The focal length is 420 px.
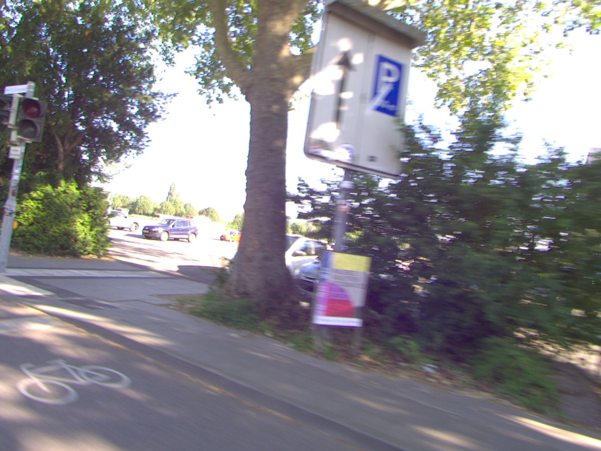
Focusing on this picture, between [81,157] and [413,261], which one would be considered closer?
[413,261]

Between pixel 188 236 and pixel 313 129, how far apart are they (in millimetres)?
27478

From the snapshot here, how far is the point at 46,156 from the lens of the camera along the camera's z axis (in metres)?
14.2

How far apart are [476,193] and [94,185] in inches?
464

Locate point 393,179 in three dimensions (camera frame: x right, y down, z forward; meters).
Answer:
(1.25, -0.59, 5.59)

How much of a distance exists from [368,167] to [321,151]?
2.35ft

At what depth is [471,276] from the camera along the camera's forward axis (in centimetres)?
478

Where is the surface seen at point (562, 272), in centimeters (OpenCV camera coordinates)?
(361, 62, 569)

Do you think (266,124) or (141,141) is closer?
(266,124)

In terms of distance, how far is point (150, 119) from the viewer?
11.3 meters

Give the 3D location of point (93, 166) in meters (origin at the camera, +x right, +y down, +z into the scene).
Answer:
(-6.18, -1.71, 12.65)

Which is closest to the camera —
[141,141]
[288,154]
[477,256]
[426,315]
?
[477,256]

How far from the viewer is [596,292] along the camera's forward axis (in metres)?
5.20

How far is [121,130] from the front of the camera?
11948 mm

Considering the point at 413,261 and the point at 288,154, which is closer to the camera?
the point at 413,261

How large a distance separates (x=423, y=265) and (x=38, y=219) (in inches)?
412

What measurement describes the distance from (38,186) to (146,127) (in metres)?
3.47

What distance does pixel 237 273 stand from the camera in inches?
260

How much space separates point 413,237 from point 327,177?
197cm

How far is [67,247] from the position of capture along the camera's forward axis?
39.0 ft

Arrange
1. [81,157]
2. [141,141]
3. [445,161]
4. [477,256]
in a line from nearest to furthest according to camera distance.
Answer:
[477,256] < [445,161] < [141,141] < [81,157]

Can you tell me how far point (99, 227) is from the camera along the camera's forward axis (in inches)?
490

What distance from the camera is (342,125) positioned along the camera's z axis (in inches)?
205
